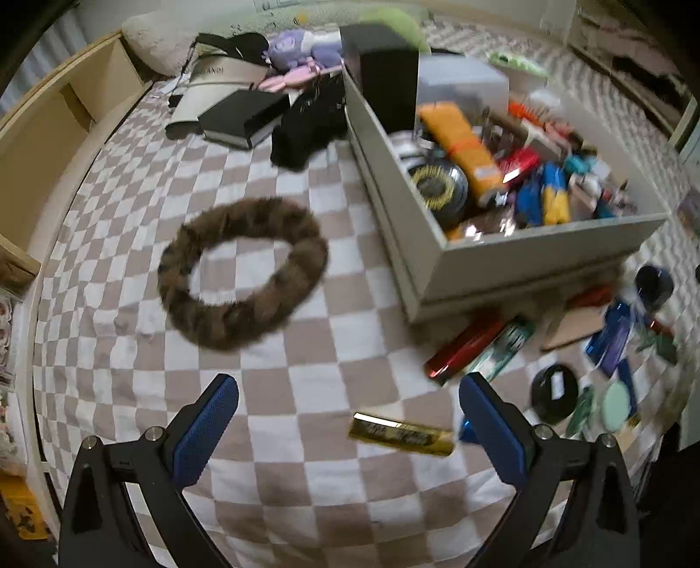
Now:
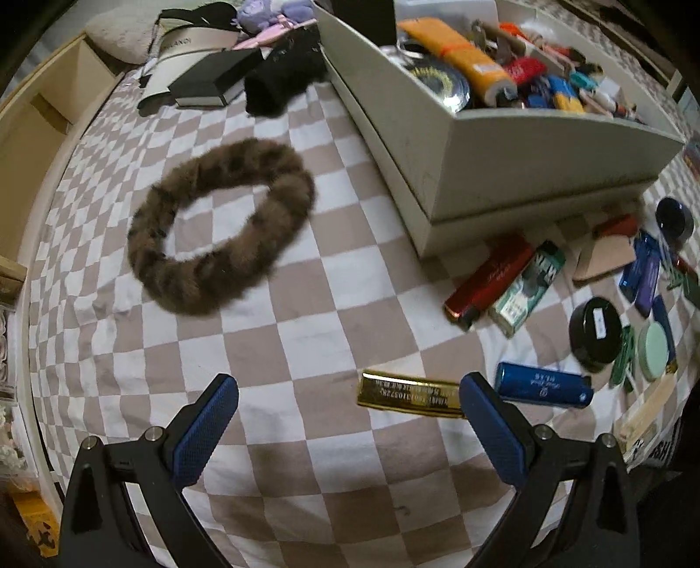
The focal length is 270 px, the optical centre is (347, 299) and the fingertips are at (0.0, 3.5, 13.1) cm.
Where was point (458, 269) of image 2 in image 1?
[440, 335]
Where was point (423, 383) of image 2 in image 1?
[402, 424]
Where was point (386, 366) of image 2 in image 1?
[373, 410]
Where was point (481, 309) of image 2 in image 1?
[455, 369]
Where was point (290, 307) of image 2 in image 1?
[300, 355]
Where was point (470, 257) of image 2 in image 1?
[452, 325]
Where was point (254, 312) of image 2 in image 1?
[269, 355]
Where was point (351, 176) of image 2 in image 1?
[359, 244]
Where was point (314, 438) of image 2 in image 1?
[311, 461]
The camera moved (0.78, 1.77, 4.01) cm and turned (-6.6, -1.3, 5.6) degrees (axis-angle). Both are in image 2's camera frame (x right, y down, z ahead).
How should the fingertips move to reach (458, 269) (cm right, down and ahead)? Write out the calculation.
Same point in image 1: (440, 335)
Lens distortion: too large to triangulate
Estimated depth ≈ 16.7 cm
Right of the camera ≈ 7.3 cm
Down from the camera ≈ -2.0 cm
From the fingertips = (right, down, depth) - fingertips = (7.3, -2.0, 16.7) - (0.0, 3.5, 13.1) = (7.3, -5.5, 3.6) cm
If I closed now, would that point be between the fingertips? no
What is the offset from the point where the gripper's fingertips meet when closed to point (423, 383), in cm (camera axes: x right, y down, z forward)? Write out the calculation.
Same point in image 1: (402, 424)
Lens distortion: small
Corrected for the turn = (402, 424) rotated by (6.6, 1.3, -5.6) degrees = (416, 383)
Disparity in x = 416 - 423 = -7 px, too small to triangulate
Estimated depth ≈ 14.2 cm
Right of the camera ≈ 4.3 cm
Down from the camera ≈ 4.7 cm
From the fingertips = (right, down, depth) - fingertips = (4.3, 4.7, 14.2) - (0.0, 3.5, 13.1) = (4.3, 1.2, 1.1) cm
If I closed now, would that point be between the fingertips? maybe
